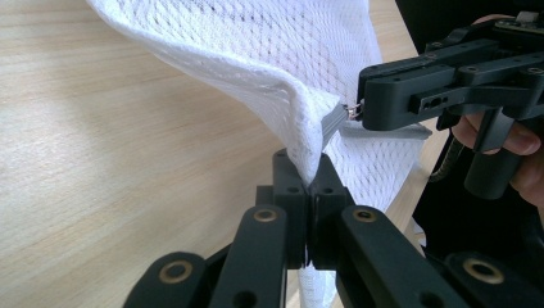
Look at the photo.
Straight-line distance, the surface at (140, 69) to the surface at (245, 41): 0.065 m.
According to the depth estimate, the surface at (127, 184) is 0.116 m from the camera.
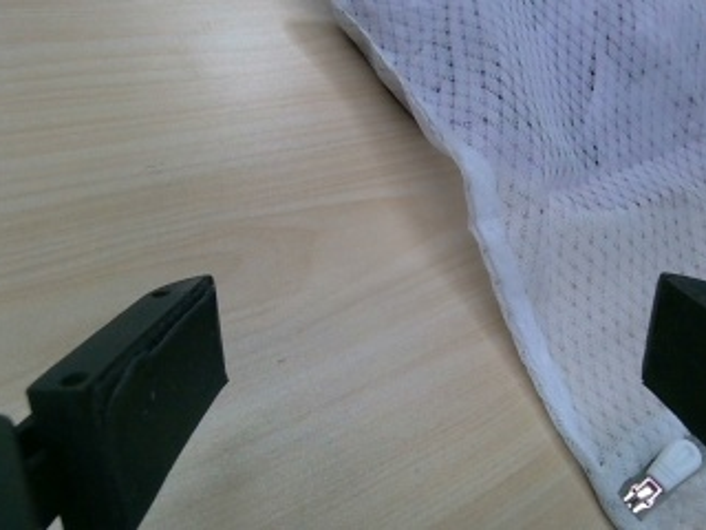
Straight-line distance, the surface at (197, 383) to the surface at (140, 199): 0.118 m.
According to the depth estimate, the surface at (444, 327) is 0.179 m from the camera.
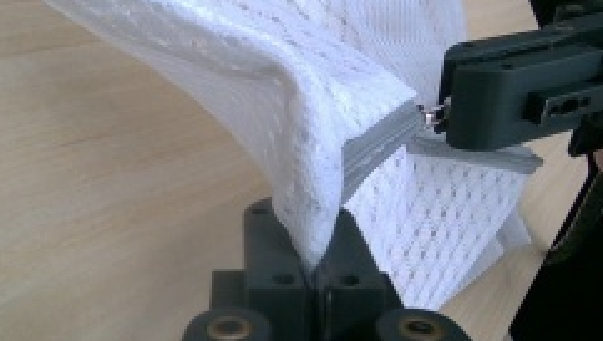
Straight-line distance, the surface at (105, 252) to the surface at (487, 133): 0.107 m.
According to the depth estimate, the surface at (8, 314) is 0.112 m from the camera.
